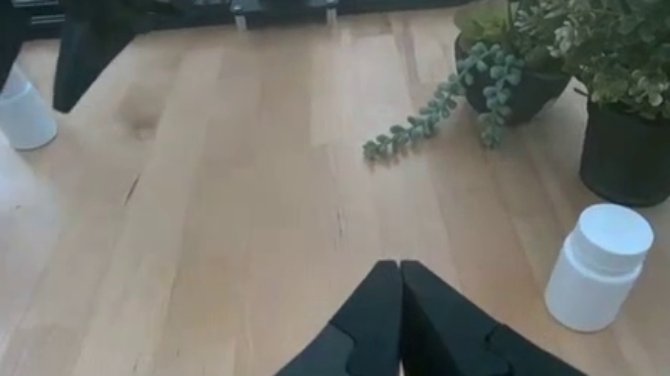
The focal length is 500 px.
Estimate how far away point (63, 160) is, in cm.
42.9
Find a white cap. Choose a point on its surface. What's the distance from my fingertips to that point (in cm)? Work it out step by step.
Where the fingertips would meet: pixel (401, 295), depth ≈ 10.9 cm
White cap: pixel (610, 240), depth ≈ 25.1 cm
Ahead = object depth − fingertip depth = 25.1 − 10.9 = 14.2 cm
Right of the fingertips ≈ 11.9 cm
Down from the fingertips ≈ -0.4 cm
Straight-line distance = √(ahead² + right² + down²) = √(14.2² + 11.9² + (-0.4)²) = 18.5 cm
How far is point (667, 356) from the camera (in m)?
0.278
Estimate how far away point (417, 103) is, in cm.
46.2
